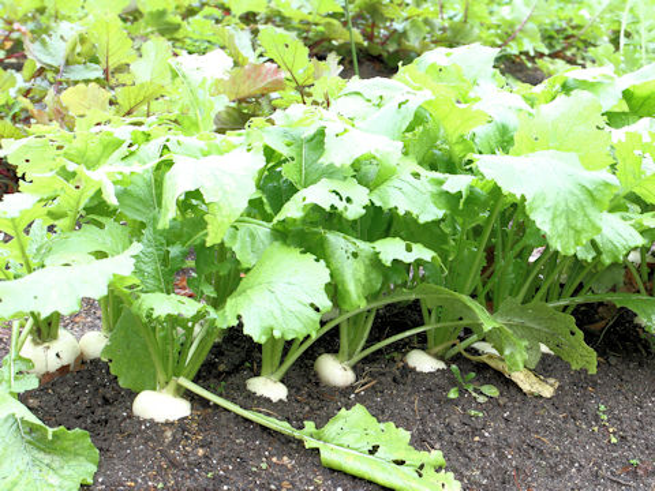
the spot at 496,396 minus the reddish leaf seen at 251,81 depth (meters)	-0.24
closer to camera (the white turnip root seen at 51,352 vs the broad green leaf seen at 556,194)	broad green leaf
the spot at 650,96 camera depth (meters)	1.44
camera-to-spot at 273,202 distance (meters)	1.23
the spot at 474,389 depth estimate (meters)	1.35
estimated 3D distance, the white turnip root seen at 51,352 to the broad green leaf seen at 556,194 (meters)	0.64
